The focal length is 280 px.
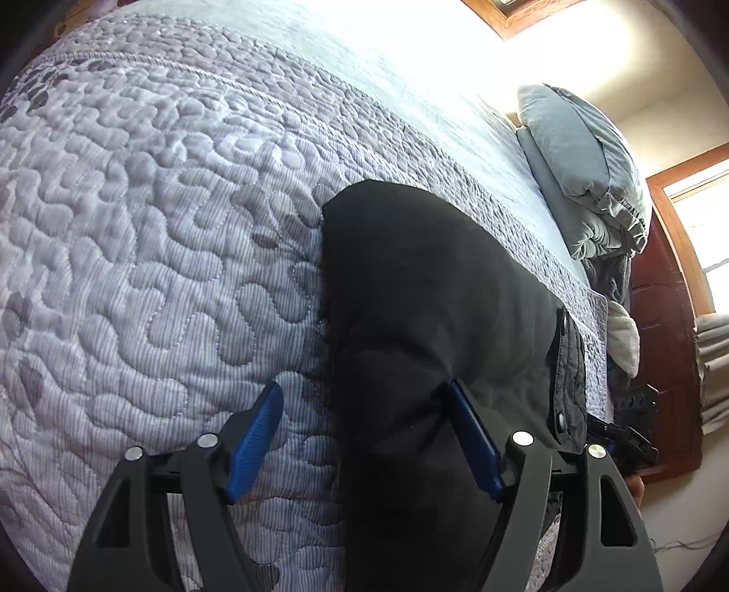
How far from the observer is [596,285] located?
831 mm

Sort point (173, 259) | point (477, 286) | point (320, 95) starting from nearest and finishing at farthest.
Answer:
point (173, 259) → point (477, 286) → point (320, 95)

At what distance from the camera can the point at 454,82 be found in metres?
0.534

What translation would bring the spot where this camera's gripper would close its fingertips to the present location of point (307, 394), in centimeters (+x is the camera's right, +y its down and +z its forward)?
(-2.9, 0.9, 0.8)

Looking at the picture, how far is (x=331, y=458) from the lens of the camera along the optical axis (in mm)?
133

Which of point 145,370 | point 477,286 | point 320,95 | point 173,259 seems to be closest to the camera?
point 145,370

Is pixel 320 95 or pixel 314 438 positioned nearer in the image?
pixel 314 438

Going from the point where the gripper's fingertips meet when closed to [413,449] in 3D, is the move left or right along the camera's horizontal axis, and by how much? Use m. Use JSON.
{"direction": "right", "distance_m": 0.020}

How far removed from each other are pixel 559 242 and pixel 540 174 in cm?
42.8

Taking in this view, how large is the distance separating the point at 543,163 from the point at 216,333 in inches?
47.21

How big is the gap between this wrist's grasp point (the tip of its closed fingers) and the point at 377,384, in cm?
2.0

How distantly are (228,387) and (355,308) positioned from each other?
0.229 feet

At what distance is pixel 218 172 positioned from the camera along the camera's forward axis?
137 mm

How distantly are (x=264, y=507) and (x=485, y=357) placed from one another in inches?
5.44

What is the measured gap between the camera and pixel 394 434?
0.342ft

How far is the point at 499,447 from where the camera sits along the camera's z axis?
2.83 inches

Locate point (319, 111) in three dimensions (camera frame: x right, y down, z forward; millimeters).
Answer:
(-41, -180, 207)

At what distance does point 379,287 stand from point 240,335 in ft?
0.231

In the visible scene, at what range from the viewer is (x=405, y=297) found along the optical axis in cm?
12.7

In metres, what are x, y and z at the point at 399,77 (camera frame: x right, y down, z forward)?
(0.055, -0.357, 0.318)

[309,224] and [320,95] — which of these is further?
[320,95]

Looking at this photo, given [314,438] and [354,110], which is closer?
[314,438]

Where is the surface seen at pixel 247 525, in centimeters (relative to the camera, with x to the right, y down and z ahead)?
(-5.4, 10.1, 9.3)

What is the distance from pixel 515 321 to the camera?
0.158 metres

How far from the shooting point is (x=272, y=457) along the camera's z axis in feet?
0.375

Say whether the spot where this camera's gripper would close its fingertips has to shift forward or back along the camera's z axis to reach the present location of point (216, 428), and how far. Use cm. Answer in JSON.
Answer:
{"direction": "back", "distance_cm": 2.8}

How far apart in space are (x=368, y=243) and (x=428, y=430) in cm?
9.5
